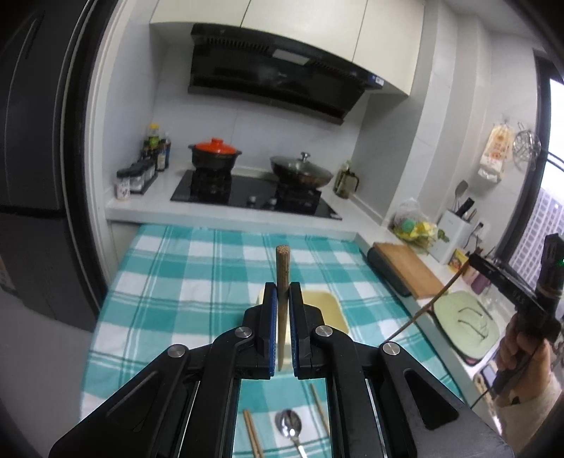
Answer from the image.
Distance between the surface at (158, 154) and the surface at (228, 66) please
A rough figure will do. 0.55 m
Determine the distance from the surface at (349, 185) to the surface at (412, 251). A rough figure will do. 0.60 m
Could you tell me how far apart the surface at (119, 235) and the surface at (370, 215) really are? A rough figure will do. 1.20 m
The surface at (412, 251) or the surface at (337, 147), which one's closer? the surface at (412, 251)
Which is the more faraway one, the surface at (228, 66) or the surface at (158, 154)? the surface at (158, 154)
